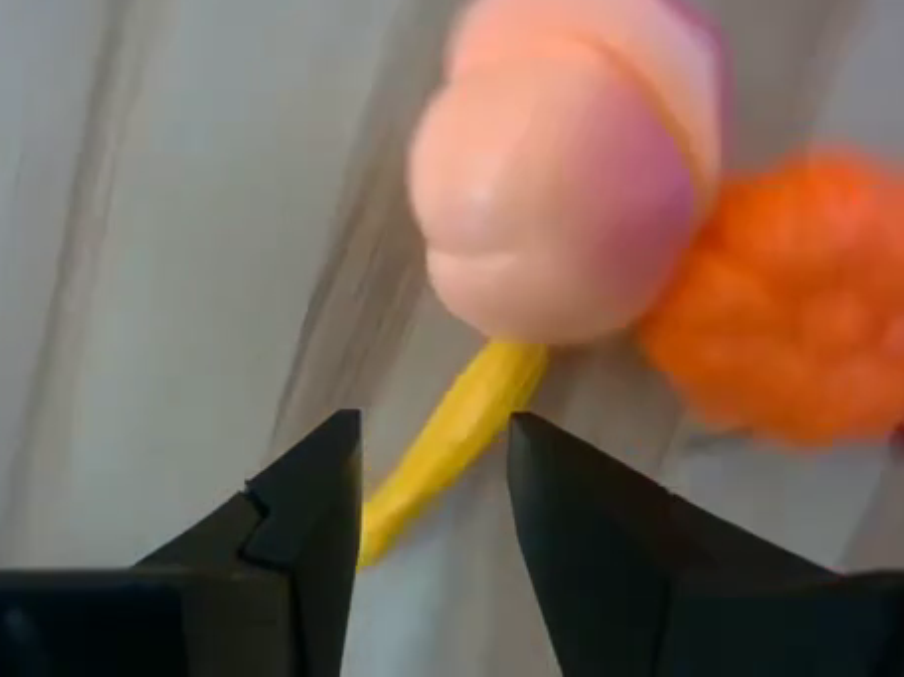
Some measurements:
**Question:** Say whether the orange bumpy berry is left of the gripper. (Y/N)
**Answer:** N

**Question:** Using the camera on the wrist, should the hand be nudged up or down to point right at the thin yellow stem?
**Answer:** down

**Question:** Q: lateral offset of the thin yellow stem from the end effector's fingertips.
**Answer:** 0.004 meters right

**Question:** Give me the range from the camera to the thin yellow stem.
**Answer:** 0.135 meters

